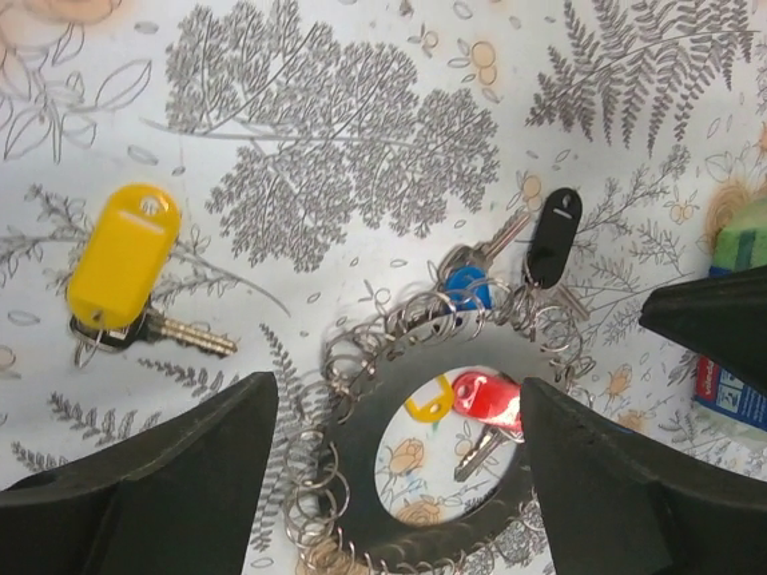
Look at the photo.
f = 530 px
If this photo were rotated a quarter turn clockwise, would the yellow tag at pixel column 119, row 268 end up above or below the black tag at pixel column 555, row 233? Above
Splitting the photo down the middle, which half would be wrong to throw away if the black tag at pixel column 555, row 233 is needed, right or left? Right
Working leftmost-first in the camera view, which should be grasped before the other, the yellow tag at pixel column 119, row 268 or the red tag at pixel column 484, row 397? The yellow tag
If this photo were rotated 180 degrees, which would then sit nearer the top edge, the red tag at pixel column 484, row 397 or the black tag at pixel column 555, row 233? The red tag
